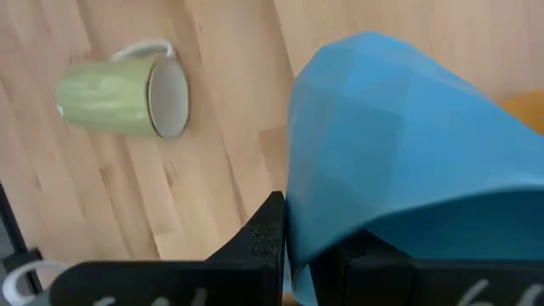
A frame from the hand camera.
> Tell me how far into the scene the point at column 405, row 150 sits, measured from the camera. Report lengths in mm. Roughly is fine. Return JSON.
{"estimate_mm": 73}
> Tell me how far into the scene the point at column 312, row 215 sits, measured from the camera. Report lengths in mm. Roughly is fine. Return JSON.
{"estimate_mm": 80}
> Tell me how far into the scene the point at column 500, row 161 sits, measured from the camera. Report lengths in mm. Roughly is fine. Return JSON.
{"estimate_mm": 68}
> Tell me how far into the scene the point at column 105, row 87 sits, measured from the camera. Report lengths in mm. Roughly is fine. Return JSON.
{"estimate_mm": 286}
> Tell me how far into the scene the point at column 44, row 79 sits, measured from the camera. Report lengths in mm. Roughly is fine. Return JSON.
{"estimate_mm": 375}
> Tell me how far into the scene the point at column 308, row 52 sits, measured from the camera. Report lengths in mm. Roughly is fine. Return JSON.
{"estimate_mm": 353}
